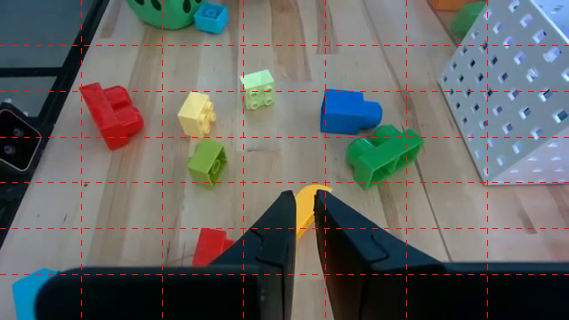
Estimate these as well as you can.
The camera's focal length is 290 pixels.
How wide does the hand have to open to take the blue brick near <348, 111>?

about 0.043 m

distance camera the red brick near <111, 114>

about 0.266 m

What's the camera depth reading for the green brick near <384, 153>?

about 0.252 m

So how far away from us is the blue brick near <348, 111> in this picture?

about 0.277 m

